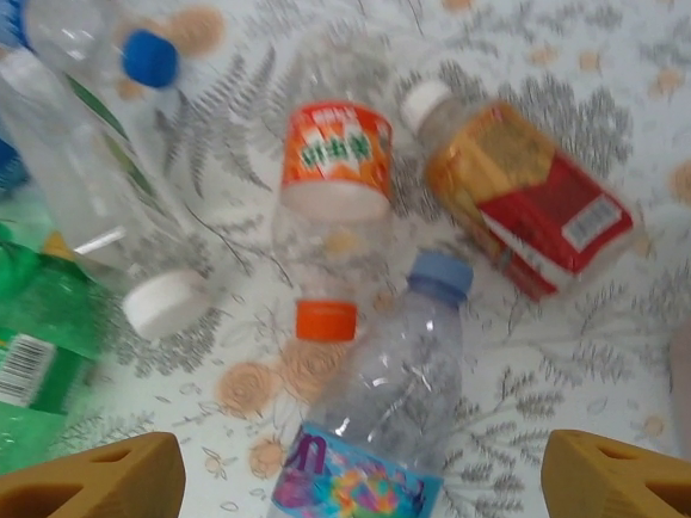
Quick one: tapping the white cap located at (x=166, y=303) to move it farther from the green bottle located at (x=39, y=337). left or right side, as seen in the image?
left

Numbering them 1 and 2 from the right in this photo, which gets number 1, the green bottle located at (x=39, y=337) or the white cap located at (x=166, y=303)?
the white cap

